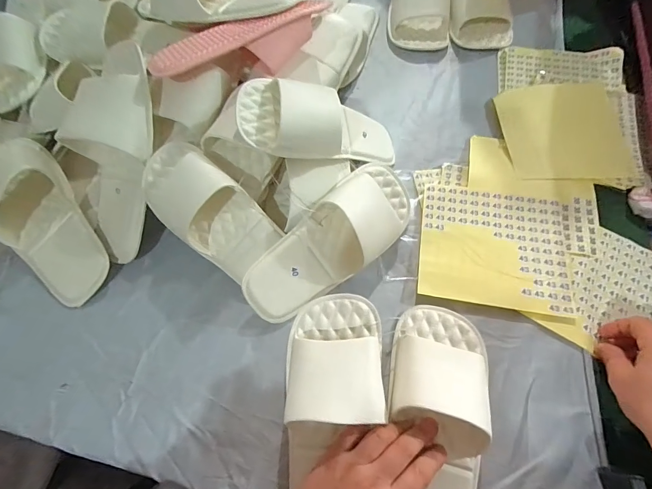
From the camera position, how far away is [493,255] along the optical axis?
1.318ft

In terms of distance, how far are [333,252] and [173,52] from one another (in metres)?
0.30

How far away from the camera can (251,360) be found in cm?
37.4

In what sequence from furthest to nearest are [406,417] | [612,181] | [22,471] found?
[22,471] > [612,181] > [406,417]

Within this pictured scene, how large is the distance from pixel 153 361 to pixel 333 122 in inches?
13.14

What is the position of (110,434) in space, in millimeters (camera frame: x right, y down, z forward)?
(-229, 202, 354)

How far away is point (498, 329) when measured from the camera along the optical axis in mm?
367

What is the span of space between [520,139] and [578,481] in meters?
0.41

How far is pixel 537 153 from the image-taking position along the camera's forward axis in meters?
0.46

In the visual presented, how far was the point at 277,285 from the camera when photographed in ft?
1.22

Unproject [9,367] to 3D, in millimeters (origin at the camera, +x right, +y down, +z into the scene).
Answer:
(-385, 150, 405)

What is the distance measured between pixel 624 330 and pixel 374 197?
0.928 feet

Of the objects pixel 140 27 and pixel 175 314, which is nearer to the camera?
pixel 175 314

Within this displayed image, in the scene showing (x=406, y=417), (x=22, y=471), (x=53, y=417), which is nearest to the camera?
(x=406, y=417)

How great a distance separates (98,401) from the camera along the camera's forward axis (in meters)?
0.38

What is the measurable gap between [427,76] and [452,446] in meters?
0.53

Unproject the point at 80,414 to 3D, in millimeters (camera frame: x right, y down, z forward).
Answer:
(-273, 190, 371)

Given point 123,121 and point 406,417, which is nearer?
point 406,417

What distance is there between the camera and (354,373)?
31.1 cm

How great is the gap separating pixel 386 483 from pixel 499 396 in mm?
151

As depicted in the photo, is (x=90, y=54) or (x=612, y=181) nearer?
(x=612, y=181)

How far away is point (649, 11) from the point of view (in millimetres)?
506

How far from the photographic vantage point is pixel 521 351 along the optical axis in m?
0.36
